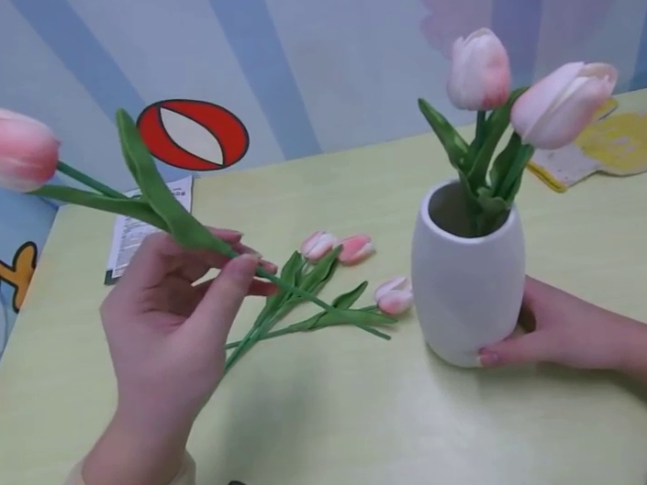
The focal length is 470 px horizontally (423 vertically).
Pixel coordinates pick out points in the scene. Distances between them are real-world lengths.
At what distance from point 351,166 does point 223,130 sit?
0.582 ft

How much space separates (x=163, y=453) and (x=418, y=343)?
0.861 feet

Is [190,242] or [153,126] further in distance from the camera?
[153,126]

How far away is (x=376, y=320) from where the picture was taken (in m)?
0.504

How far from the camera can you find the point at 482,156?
272 mm

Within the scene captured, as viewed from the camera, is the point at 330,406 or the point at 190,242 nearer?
the point at 190,242

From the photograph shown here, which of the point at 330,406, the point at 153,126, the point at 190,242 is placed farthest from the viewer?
the point at 153,126

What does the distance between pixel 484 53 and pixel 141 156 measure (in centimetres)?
17.6

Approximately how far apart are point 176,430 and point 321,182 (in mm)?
398

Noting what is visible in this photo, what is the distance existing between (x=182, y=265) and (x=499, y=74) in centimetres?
22.3

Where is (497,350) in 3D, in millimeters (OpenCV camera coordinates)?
(138, 94, 378)

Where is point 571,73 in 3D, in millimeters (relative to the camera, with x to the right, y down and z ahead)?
(108, -81, 196)

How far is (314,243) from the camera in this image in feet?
1.805

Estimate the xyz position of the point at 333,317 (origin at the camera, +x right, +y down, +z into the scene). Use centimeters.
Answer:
(1.1, 8.8, 51.5)

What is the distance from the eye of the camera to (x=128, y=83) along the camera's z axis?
55.0 cm

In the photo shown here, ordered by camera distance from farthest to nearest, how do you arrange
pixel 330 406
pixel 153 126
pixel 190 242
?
pixel 153 126
pixel 330 406
pixel 190 242

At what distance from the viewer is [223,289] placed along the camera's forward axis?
0.279 m

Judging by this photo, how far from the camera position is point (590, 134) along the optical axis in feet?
1.847

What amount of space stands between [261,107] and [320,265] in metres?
0.234

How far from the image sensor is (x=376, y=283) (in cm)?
52.7

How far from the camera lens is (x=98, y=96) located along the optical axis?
571 mm

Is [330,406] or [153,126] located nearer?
[330,406]

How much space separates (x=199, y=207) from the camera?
0.676m
